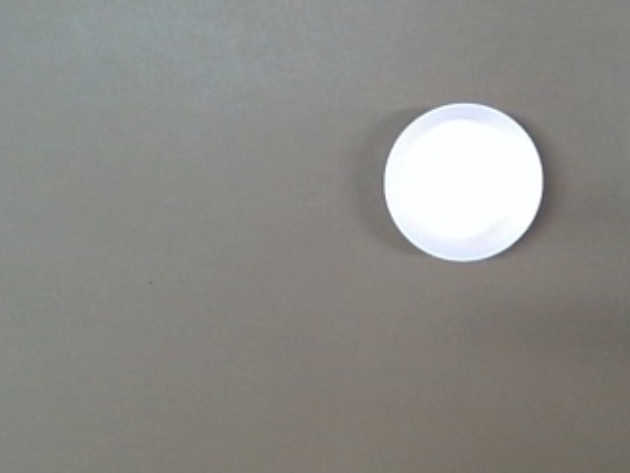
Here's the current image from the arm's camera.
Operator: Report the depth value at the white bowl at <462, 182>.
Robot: Roughly 603 mm from the viewpoint.
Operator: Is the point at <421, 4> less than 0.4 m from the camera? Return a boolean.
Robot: False
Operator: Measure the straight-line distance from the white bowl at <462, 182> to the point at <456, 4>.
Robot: Just about 138 mm.
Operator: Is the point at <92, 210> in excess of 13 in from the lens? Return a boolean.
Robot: True
